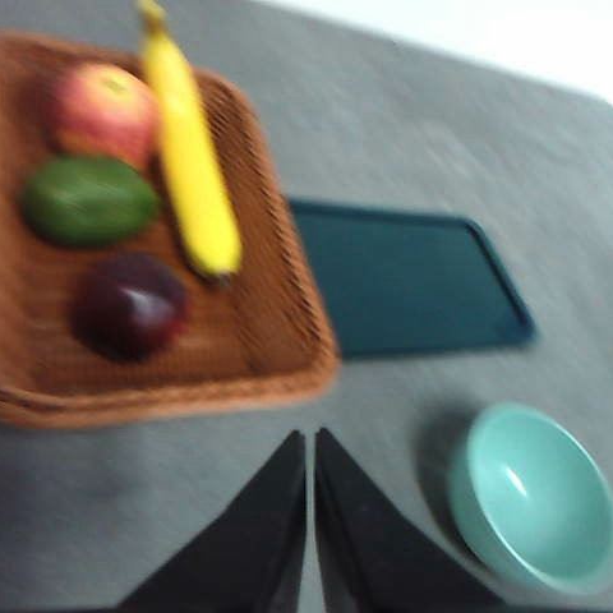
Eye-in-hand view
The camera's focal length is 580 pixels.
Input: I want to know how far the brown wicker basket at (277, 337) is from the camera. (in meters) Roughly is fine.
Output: 0.37 meters
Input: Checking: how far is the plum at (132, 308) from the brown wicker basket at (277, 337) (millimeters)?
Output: 101 millimeters
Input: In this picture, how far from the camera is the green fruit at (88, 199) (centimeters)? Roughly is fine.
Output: 34 centimeters
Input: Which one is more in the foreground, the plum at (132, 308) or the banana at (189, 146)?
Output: the plum
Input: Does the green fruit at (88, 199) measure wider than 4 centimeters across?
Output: yes
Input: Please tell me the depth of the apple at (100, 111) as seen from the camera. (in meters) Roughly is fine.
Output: 0.37 meters
